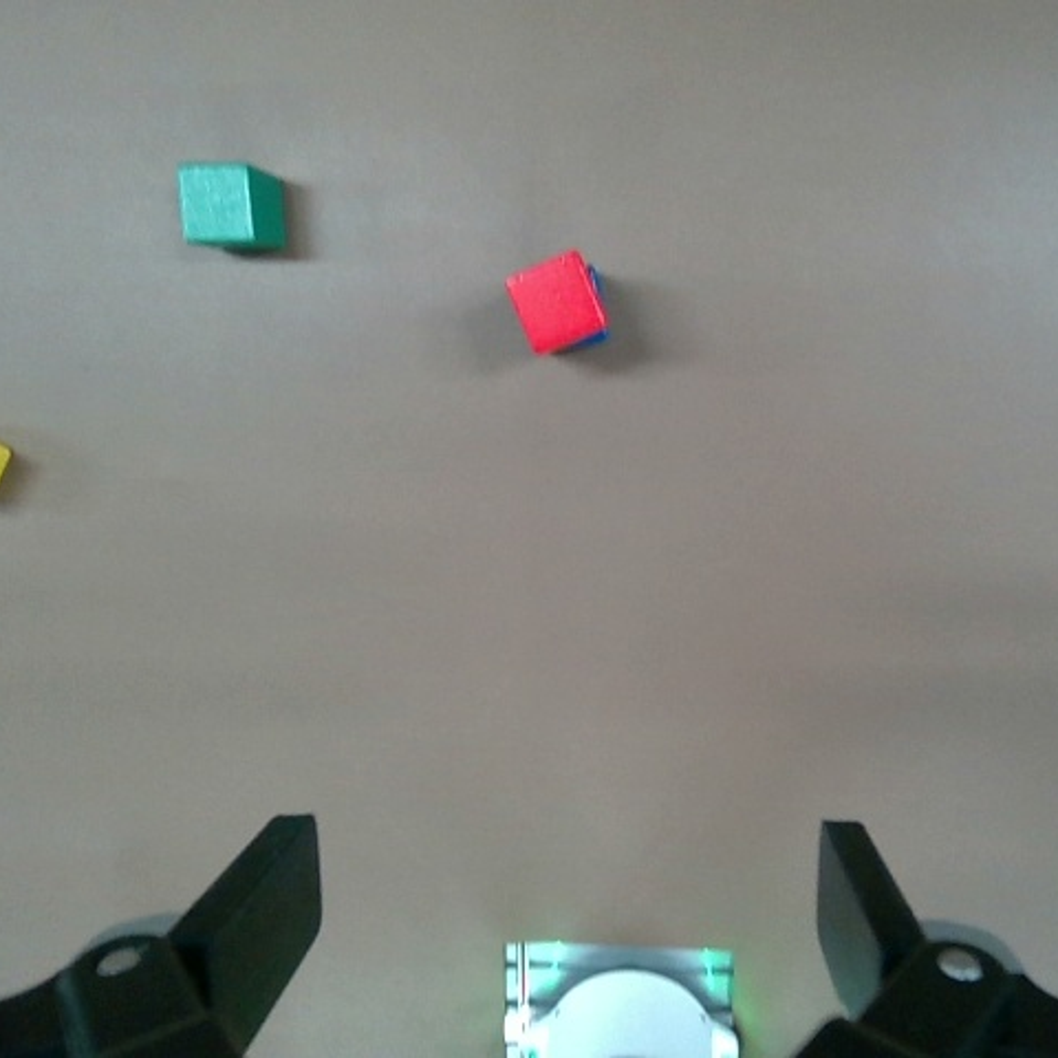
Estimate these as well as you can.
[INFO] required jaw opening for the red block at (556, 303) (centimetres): 6
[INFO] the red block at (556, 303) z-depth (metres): 0.53
